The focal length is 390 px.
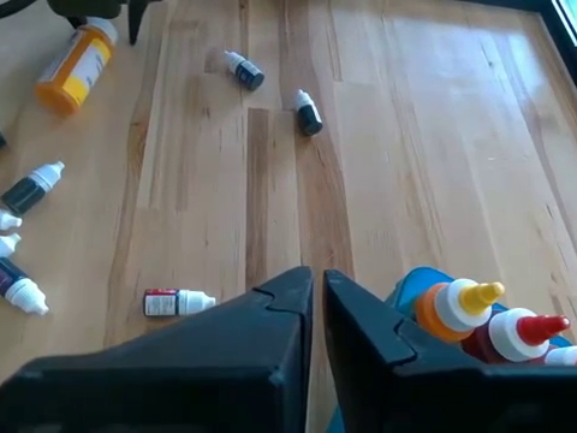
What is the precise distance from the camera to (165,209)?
1.025 ft

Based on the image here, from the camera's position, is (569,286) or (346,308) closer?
(346,308)

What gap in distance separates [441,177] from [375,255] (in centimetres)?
11.5

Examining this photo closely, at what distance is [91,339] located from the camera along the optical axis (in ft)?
0.858

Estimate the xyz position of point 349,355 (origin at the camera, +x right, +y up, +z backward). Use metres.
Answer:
(0.012, -0.027, -0.077)

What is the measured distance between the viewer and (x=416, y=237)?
0.345 meters

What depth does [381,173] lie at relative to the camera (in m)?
0.369

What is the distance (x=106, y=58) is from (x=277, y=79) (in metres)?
0.163

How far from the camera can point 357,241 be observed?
0.333m

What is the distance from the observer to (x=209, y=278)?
295 millimetres

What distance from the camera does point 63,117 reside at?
0.331 meters

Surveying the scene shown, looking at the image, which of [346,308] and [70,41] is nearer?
[346,308]

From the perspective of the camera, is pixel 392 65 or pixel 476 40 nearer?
pixel 392 65

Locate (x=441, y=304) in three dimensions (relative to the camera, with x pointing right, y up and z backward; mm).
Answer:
(87, -50, -222)

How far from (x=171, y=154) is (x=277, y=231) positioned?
114mm

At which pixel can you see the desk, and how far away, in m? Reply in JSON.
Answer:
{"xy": [434, 132], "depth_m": 0.404}

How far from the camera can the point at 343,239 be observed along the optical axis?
331 millimetres

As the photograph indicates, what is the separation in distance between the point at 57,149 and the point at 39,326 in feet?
0.470
